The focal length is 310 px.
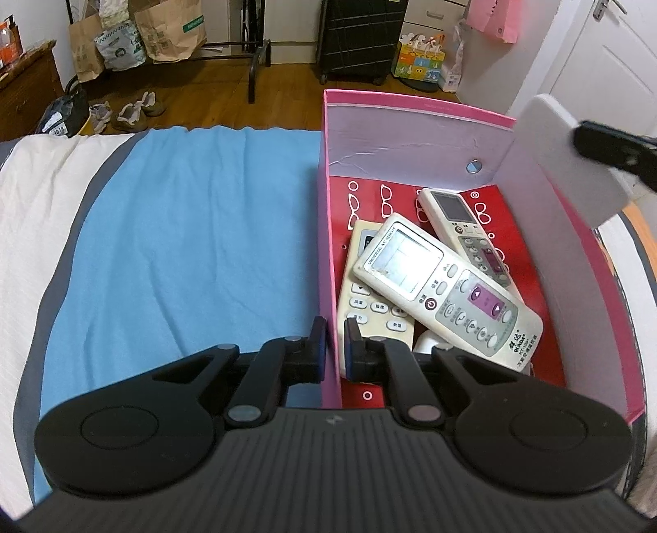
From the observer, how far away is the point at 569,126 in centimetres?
10.6

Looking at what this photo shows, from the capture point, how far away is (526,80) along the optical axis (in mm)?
900

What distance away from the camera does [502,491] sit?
0.034 meters

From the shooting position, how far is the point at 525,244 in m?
0.263

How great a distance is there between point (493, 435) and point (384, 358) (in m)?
0.048

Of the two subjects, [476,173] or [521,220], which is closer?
[521,220]

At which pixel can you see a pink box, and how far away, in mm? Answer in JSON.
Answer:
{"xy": [410, 109], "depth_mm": 249}

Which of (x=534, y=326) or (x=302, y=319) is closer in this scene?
(x=534, y=326)

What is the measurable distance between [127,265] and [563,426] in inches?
12.04

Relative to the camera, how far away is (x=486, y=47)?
3.570 feet

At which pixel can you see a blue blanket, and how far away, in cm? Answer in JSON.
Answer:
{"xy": [184, 246], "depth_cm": 25.5}

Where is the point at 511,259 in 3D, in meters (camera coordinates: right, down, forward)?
(0.171, 0.005, 0.256)

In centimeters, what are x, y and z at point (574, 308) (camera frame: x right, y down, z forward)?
(20.1, 4.4, 19.3)

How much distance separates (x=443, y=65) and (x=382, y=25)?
0.501 m

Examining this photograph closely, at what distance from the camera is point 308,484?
4.1 cm

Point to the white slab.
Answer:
(567,159)

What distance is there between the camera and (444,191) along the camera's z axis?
0.951 feet

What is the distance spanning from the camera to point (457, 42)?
1222 millimetres

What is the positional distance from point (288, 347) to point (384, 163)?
24.1 cm

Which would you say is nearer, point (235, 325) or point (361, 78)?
point (235, 325)
